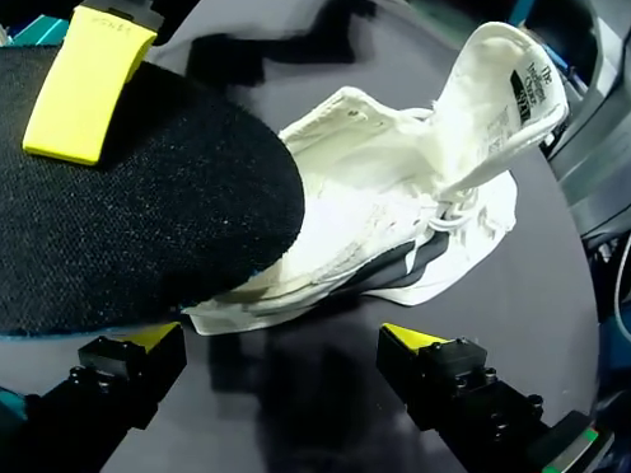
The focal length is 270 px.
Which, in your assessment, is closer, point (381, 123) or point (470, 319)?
point (381, 123)

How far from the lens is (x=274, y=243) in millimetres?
77

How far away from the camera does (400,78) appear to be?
0.958 ft

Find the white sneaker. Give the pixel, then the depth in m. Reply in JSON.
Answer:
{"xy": [405, 209], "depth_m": 0.103}

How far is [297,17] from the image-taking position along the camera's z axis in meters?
0.339

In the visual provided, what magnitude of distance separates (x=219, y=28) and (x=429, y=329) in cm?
48.6

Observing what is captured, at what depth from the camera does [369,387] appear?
6.72 inches

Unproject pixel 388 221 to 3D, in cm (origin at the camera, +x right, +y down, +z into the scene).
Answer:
(2.8, -0.5, 9.9)

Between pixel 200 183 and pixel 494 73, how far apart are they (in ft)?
0.426

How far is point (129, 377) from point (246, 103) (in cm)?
26.9

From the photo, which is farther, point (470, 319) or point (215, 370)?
point (470, 319)

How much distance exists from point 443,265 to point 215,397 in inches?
7.09

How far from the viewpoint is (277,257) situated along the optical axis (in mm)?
77

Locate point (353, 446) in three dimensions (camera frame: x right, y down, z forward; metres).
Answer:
(0.031, 0.155, 0.153)

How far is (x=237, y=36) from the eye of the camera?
1.001 feet

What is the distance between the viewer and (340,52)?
0.989ft

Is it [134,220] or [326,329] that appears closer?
[134,220]

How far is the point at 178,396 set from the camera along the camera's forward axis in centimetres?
15.3
